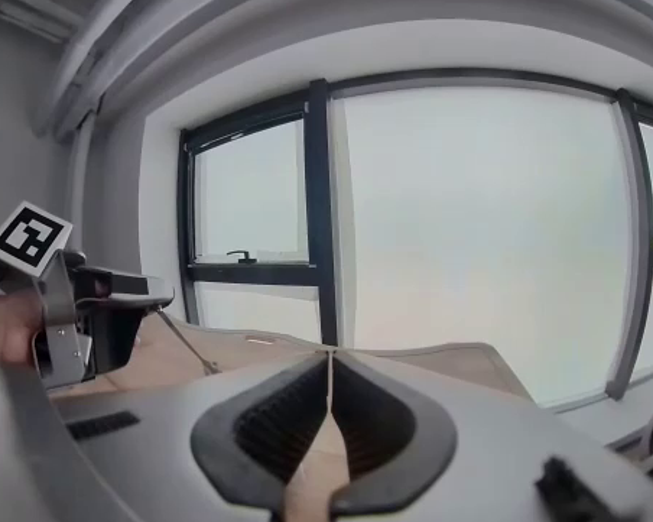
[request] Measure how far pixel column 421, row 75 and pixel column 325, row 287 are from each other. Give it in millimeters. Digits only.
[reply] 1041
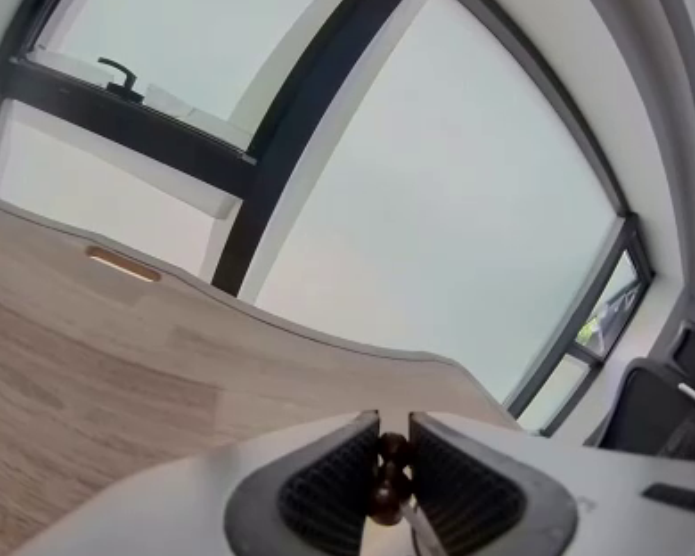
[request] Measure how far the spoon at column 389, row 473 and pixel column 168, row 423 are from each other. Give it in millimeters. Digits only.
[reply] 186
